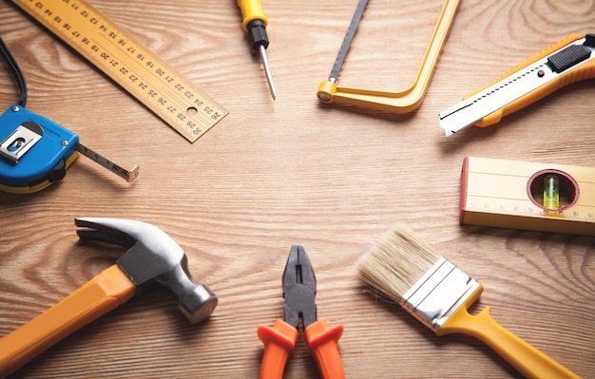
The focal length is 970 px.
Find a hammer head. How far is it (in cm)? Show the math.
Pixel: (152, 261)
Endpoints: (78, 217), (213, 309)
Size in the image = √((213 − 78)² + (309 − 217)²) = 163 px
Physical size ≈ 11.2 cm
Depth = focal length × physical size ÷ size in the image = 970 × 11.2 ÷ 163 = 66.7 cm
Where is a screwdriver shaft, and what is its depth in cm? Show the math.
Pixel: (267, 71)
Endpoints: (260, 45), (274, 99)
Size in the image = √((274 − 260)² + (99 − 45)²) = 56 px
Physical size ≈ 4.4 cm
Depth = focal length × physical size ÷ size in the image = 970 × 4.4 ÷ 56 = 76.2 cm
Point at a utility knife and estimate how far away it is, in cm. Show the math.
Pixel: (525, 84)
Endpoints: (441, 127), (593, 46)
Size in the image = √((593 − 441)² + (127 − 46)²) = 172 px
Physical size ≈ 13.1 cm
Depth = focal length × physical size ÷ size in the image = 970 × 13.1 ÷ 172 = 73.9 cm
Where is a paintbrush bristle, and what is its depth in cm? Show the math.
Pixel: (396, 262)
Endpoints: (368, 284), (425, 241)
Size in the image = √((425 − 368)² + (284 − 241)²) = 71 px
Physical size ≈ 5.0 cm
Depth = focal length × physical size ÷ size in the image = 970 × 5.0 ÷ 71 = 68.3 cm
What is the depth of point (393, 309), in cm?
67.9
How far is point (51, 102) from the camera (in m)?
0.76
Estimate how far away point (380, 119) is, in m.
0.75
